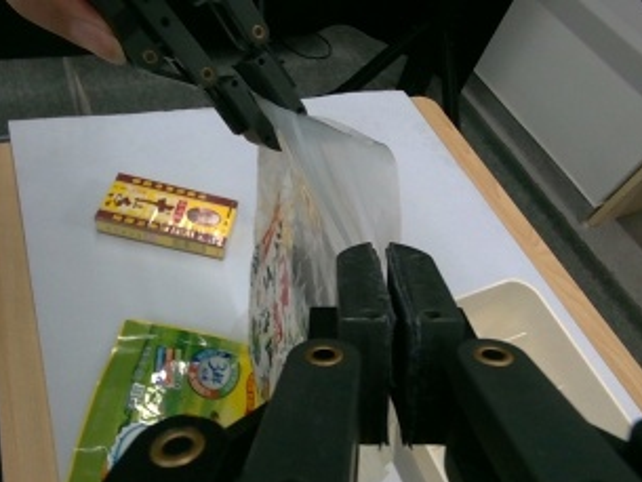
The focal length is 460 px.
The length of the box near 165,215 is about 12.2 centimeters.
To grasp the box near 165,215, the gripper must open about 6.2 centimeters.
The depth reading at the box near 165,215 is 43.1 centimeters.
